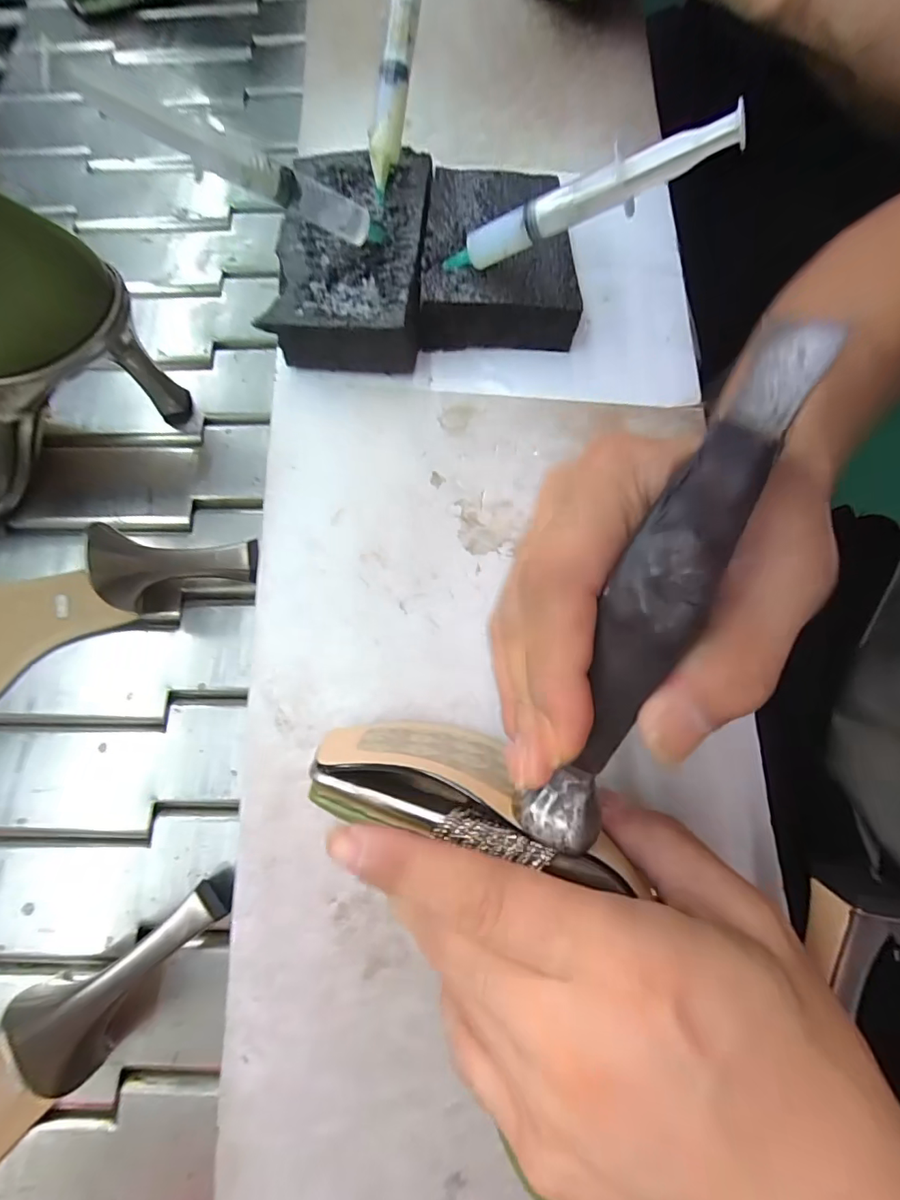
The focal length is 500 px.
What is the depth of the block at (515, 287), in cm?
29.1
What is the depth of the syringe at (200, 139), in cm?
22.8
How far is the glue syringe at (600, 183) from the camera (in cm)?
23.2
